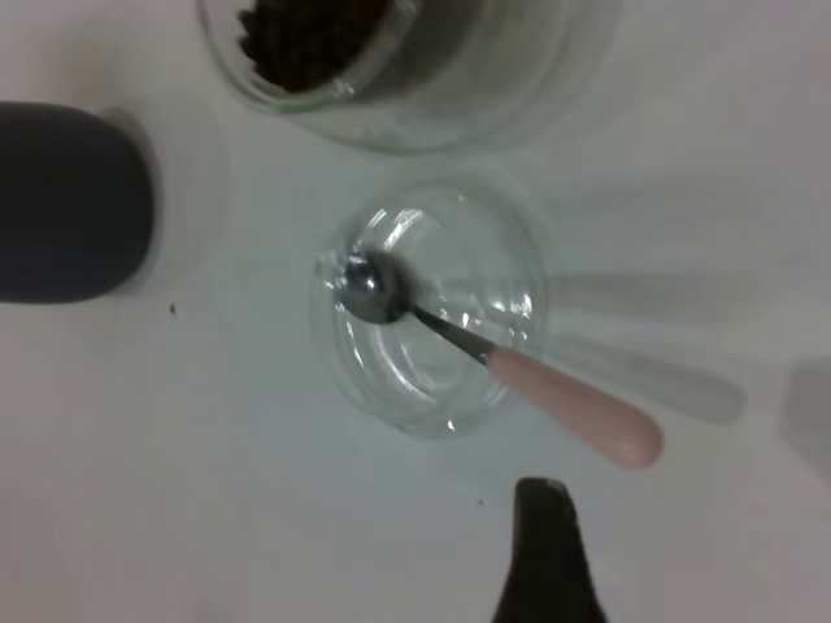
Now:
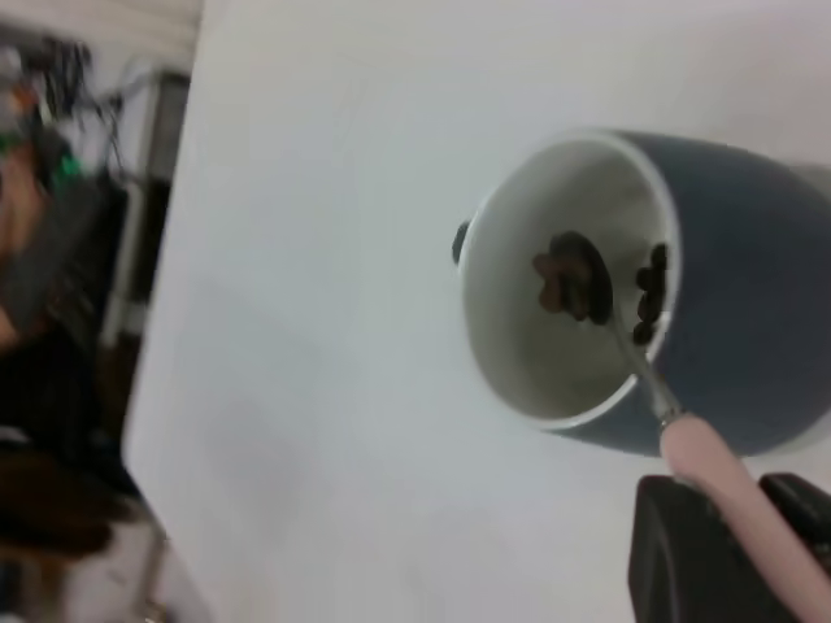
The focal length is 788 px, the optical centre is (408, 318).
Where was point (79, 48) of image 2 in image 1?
out of view
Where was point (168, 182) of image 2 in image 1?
out of view
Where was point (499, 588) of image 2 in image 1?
[53, 455]
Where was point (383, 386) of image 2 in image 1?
out of view
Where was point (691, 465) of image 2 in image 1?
moved
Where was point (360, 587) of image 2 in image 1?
out of view
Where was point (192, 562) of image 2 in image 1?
out of view
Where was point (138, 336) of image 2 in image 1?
out of view
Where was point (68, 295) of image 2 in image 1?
out of view
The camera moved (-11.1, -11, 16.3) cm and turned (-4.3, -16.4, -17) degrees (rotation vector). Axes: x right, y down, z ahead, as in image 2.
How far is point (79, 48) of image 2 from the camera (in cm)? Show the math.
Same point in image 1: out of view, so can't triangulate
Estimated depth ≈ 154.3 cm
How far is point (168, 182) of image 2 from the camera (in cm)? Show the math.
Same point in image 1: out of view, so can't triangulate
Estimated depth ≈ 119.5 cm
